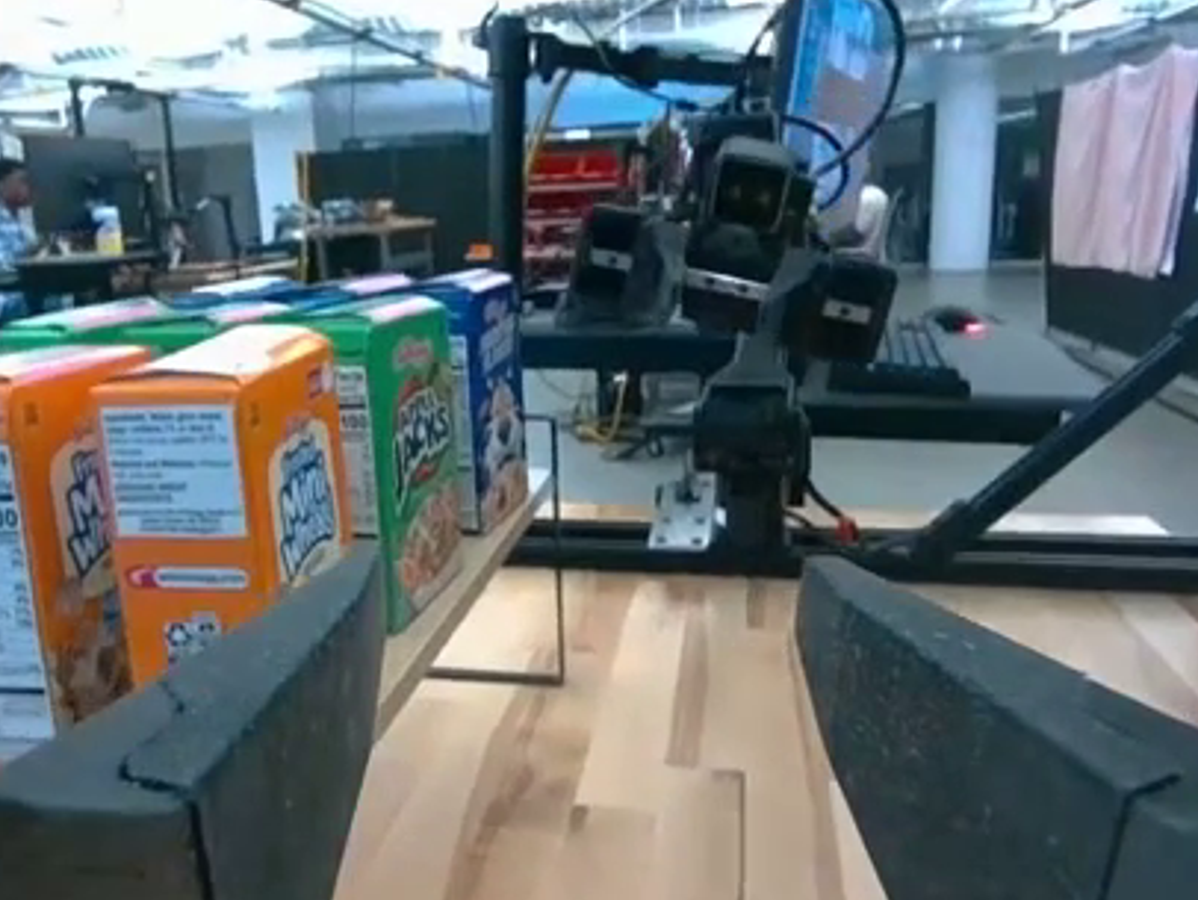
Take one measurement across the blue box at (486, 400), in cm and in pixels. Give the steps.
Actual size ≈ 13.0 cm
Edge pixels: (461, 271), (509, 511)
Size in pixels = √((509 - 461)² + (511 - 271)²) = 245 px
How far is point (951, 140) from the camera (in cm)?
457.8
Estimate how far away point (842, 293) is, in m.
0.556
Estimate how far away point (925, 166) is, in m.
4.644
